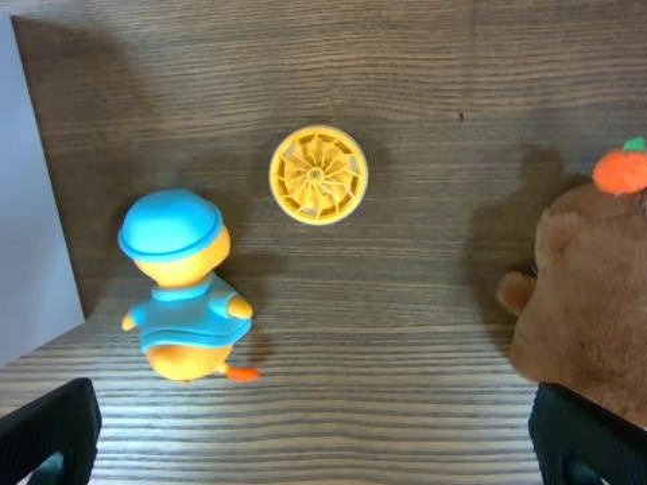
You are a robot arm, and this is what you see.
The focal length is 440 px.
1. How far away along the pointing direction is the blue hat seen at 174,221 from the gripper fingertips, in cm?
Around 12.9 centimeters forward.
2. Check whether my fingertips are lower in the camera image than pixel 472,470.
No.
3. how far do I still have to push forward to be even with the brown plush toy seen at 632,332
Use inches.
About 2.8 inches.
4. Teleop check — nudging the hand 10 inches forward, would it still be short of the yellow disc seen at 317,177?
no
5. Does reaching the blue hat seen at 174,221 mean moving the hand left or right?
I'd say left.
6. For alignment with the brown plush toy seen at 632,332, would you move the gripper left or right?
Right, as far as I can tell.
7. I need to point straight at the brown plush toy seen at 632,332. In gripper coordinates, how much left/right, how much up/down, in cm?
It's 12.6 centimeters right and 3.4 centimeters down in the gripper's frame.
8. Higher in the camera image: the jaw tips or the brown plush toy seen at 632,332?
In the camera image, the brown plush toy seen at 632,332 appears higher than the jaw tips.
